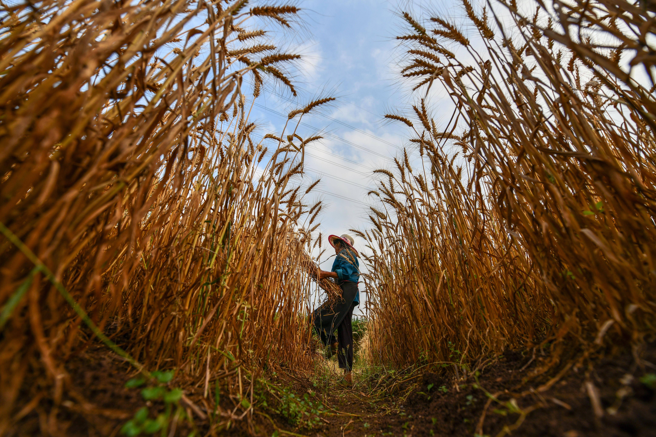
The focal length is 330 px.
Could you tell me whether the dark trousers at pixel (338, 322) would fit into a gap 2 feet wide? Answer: yes
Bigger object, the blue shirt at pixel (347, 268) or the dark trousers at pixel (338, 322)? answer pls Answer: the dark trousers
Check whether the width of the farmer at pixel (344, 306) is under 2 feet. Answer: yes
